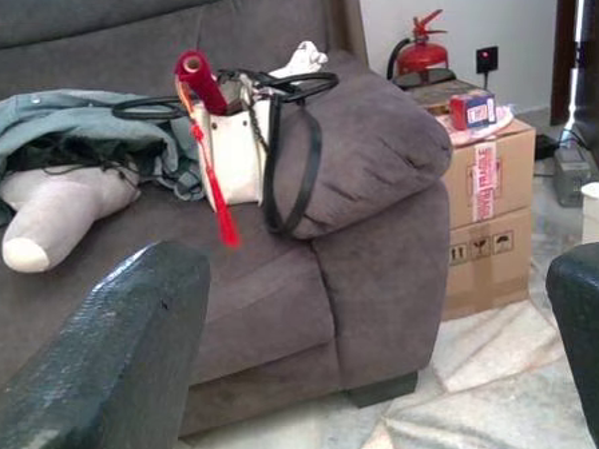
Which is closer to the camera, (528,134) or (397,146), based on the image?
(397,146)

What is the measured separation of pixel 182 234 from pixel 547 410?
0.713 meters

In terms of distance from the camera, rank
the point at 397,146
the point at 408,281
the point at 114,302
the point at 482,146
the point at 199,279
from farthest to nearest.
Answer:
the point at 482,146 > the point at 408,281 > the point at 397,146 > the point at 199,279 > the point at 114,302

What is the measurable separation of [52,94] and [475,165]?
76.4 centimetres

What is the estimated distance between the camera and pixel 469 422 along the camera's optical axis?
3.141 ft

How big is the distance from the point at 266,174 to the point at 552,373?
2.190 ft

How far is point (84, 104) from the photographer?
38.39 inches

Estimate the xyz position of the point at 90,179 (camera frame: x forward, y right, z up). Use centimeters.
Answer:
(86.5, -32.2, 6.9)

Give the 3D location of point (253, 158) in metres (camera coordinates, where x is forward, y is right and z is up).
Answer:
(0.891, -0.074, 0.108)

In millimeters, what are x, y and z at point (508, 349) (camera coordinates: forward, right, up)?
(1078, 429, -257)

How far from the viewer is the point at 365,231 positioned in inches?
32.43

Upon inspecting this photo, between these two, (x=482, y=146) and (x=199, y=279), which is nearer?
(x=199, y=279)

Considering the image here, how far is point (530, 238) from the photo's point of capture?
1.111 meters

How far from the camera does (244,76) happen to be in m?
1.024

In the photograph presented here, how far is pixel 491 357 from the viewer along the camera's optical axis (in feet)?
3.514

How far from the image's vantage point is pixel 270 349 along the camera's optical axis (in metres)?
0.865

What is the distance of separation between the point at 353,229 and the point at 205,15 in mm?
615

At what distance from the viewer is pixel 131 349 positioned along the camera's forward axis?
0.223 ft

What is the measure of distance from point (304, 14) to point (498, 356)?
0.820 metres

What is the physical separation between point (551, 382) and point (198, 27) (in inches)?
39.26

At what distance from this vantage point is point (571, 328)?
0.088 metres

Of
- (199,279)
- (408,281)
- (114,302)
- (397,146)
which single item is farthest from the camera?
(408,281)

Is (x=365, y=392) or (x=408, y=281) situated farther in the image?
(x=365, y=392)
